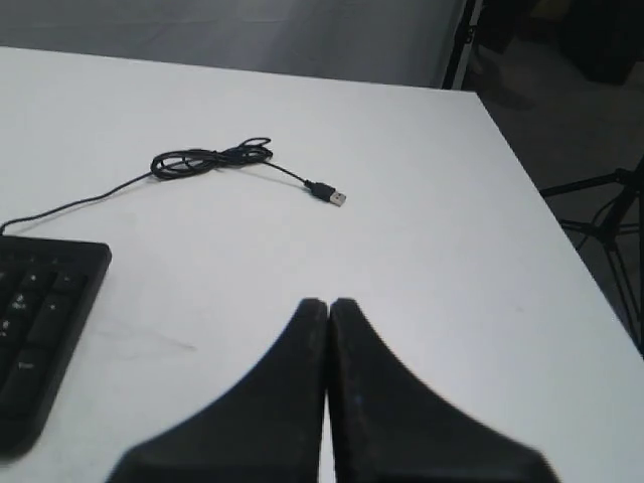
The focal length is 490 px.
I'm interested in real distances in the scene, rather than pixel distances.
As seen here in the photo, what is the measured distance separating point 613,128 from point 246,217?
2638mm

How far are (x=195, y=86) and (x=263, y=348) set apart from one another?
1.253 ft

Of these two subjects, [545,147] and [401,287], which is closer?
[401,287]

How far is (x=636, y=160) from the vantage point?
2.293 m

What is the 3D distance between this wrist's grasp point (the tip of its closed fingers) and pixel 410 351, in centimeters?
23.9

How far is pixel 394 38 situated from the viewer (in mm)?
1124

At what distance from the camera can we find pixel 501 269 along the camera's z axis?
42.1cm

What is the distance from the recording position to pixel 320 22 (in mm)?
1082

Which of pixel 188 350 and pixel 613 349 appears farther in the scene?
pixel 613 349

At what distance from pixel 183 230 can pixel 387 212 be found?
18.3cm

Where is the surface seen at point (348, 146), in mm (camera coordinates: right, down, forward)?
(30, -82, 539)

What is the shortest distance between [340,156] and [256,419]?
468mm

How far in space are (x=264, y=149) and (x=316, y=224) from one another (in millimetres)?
113

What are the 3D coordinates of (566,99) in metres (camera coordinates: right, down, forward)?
(1.336, -0.668, 2.730)

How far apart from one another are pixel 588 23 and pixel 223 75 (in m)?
3.145

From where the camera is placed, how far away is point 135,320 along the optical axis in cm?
33.3

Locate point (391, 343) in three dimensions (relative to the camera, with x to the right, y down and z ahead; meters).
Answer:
(0.049, 0.085, 0.347)

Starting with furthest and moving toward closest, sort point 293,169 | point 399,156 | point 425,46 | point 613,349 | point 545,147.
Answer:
1. point 545,147
2. point 425,46
3. point 399,156
4. point 293,169
5. point 613,349

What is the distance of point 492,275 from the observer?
414mm

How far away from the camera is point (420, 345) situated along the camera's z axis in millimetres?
349

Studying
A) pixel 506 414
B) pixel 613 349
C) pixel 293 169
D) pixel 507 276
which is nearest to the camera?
pixel 506 414

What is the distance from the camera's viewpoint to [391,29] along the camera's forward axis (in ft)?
3.642

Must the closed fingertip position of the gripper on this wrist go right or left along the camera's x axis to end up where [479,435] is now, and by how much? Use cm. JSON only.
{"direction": "right", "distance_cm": 1.8}

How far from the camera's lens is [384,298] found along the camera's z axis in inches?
14.87

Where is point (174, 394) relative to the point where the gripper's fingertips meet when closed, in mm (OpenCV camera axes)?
(-89, 70, 178)

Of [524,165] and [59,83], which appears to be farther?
[524,165]

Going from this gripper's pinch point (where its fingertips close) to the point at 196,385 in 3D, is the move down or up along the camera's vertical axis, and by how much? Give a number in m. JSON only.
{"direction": "down", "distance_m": 0.066}
